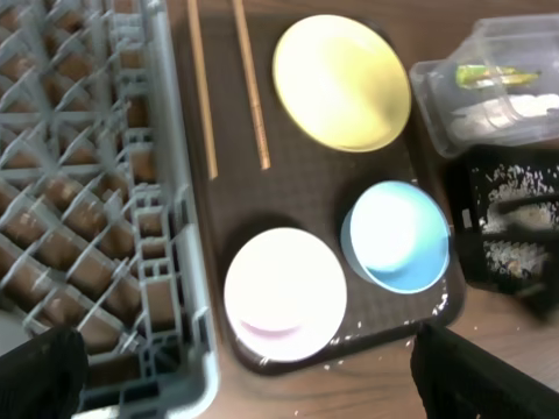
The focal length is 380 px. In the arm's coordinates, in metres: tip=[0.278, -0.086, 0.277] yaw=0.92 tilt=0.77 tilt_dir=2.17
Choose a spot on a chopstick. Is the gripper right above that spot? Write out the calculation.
Chopstick: pixel (253, 77)
Where the gripper would land: (155, 320)
Gap right in the image ≈ 0.093 m
Gap up in the image ≈ 0.272 m
Image right, in the arm's axes = (cos(yaw), sin(yaw)) = (cos(0.92), sin(0.92)) = (0.606, 0.796)
Image up, in the arm's axes = (-sin(yaw), cos(yaw)) = (-0.796, 0.606)
Move = gap right × image right + gap up × image up = 0.093 × (0.606, 0.796) + 0.272 × (-0.796, 0.606) = (-0.160, 0.239) m
Goal = tip + move = (0.278, -0.086) + (-0.160, 0.239) = (0.118, 0.153) m
Distance to move = √((-0.160)² + 0.239²) = 0.288 m
Lined up (within 0.02 m)? 0.288 ≥ 0.02, so no
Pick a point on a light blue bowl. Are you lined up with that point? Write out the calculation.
Light blue bowl: pixel (410, 277)
Where the gripper would land: (155, 320)
Gap right in the image ≈ 0.273 m
Gap up in the image ≈ 0.046 m
Image right, in the arm's axes = (cos(yaw), sin(yaw)) = (cos(0.92), sin(0.92)) = (0.606, 0.796)
Image up, in the arm's axes = (-sin(yaw), cos(yaw)) = (-0.796, 0.606)
Move = gap right × image right + gap up × image up = 0.273 × (0.606, 0.796) + 0.046 × (-0.796, 0.606) = (0.129, 0.245) m
Goal = tip + move = (0.278, -0.086) + (0.129, 0.245) = (0.407, 0.159) m
Distance to move = √(0.129² + 0.245²) = 0.277 m
Lined up (within 0.02 m)? 0.277 ≥ 0.02, so no
